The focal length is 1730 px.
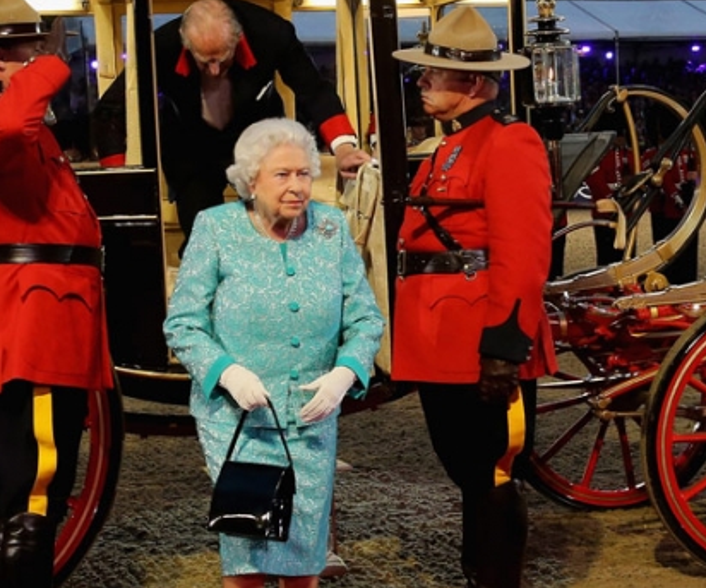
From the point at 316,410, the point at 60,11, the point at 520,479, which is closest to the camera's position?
the point at 316,410

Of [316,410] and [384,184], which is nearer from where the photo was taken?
[316,410]

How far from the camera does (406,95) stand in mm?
6564

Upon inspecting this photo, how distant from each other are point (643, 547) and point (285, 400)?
2201 millimetres

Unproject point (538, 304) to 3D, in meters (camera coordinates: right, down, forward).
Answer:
(0.49, 0.03, 4.57)

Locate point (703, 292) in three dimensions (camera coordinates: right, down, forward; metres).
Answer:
(1.23, -0.01, 6.02)

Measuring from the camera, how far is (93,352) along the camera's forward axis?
14.8 ft

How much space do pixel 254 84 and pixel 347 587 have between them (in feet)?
5.76

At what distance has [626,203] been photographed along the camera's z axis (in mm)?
6322

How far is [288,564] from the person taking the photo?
428 cm

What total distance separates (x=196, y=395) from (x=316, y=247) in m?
0.48

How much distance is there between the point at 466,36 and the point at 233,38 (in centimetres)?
133

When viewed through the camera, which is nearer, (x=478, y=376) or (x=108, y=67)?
(x=478, y=376)

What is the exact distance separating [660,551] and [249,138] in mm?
2473

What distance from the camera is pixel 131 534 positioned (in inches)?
255

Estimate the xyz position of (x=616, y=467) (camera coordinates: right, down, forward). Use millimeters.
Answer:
(1158, 762, 7583)

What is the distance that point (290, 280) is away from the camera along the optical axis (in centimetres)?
429

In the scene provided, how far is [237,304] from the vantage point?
428 centimetres

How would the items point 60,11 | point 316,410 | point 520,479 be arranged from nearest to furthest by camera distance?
point 316,410 < point 520,479 < point 60,11

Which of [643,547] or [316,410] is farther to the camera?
[643,547]

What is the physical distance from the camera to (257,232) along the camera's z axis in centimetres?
433

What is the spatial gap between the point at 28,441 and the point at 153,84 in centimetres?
191

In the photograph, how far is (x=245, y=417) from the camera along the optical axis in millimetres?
4232
